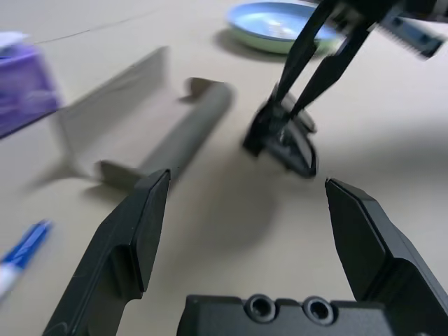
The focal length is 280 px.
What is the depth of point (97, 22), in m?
0.49
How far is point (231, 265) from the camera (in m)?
0.17
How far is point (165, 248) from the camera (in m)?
0.18
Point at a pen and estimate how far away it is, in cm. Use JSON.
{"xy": [16, 260], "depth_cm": 16.0}
